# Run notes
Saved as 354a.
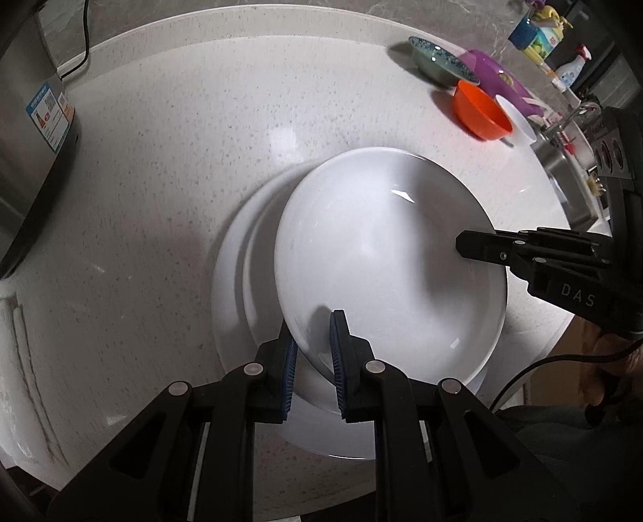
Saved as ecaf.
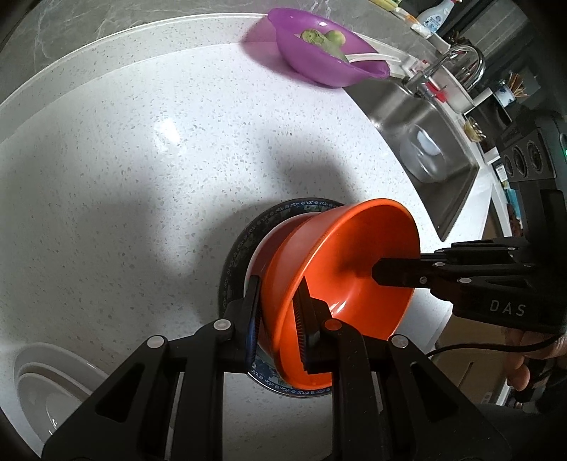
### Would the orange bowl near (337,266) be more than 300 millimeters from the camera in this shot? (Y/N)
N

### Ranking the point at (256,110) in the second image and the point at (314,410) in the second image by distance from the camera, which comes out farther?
point at (256,110) in the second image

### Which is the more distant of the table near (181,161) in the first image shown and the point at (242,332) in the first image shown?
table near (181,161) in the first image shown

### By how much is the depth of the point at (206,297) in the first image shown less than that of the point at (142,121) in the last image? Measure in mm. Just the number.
37

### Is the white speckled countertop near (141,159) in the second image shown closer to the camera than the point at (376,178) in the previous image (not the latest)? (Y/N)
N

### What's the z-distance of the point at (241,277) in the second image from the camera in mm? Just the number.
141

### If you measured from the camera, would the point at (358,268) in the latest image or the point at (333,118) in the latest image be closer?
point at (358,268) in the latest image

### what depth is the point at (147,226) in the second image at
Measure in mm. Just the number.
167

